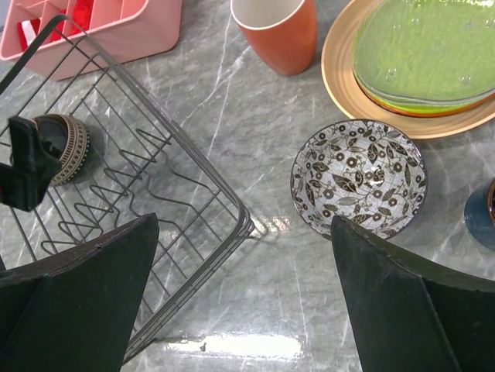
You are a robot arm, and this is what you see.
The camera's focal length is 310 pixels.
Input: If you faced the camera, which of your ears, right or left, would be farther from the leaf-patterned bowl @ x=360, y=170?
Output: right
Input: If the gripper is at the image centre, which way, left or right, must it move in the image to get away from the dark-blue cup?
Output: left
